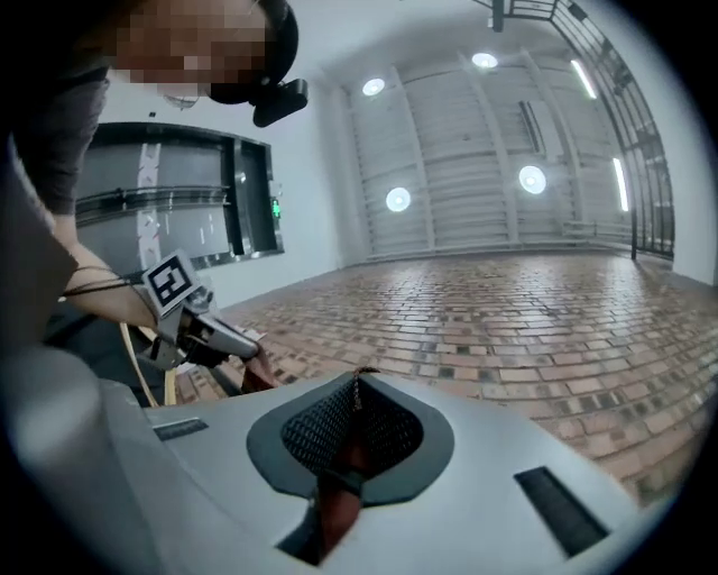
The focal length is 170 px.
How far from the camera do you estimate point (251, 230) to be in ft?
7.26

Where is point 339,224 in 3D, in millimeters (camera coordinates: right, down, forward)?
(-470, -1487, 3878)

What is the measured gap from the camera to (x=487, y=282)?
1.14 meters

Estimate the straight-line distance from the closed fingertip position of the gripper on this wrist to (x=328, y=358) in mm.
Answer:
557

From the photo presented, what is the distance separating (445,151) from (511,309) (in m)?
4.36

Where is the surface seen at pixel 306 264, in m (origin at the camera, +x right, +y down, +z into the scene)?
(-0.975, -0.409, 3.063)

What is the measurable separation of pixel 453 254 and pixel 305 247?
3.02 meters

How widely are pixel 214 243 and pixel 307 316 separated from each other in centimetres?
186.0

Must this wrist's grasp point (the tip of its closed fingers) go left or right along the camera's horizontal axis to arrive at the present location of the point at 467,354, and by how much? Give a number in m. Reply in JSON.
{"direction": "right", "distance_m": 0.364}

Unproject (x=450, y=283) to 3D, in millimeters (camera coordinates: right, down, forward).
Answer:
(751, -23, 1293)

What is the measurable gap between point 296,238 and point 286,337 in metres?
2.45

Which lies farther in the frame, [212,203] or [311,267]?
[311,267]

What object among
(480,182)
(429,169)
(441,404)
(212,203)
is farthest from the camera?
(429,169)

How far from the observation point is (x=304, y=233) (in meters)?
3.02

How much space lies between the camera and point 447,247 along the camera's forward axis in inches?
139.67

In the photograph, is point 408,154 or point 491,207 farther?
point 408,154

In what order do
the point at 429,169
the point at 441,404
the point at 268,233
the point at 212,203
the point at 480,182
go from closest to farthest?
the point at 441,404, the point at 212,203, the point at 268,233, the point at 480,182, the point at 429,169

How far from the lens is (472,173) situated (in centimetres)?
304.3

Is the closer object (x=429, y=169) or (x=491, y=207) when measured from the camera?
(x=491, y=207)

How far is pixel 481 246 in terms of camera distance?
3202 millimetres

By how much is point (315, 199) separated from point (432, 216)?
2707 mm

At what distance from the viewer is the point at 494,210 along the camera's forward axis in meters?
3.04

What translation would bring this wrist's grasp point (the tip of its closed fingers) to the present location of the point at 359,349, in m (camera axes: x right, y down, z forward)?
(0.009, 0.195, 0.530)

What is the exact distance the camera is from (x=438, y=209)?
361.2 cm

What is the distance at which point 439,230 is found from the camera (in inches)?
146.23

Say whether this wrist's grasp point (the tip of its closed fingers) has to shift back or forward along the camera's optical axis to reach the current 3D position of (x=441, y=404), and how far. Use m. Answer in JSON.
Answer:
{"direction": "back", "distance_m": 0.043}

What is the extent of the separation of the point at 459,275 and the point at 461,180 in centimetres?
324.4
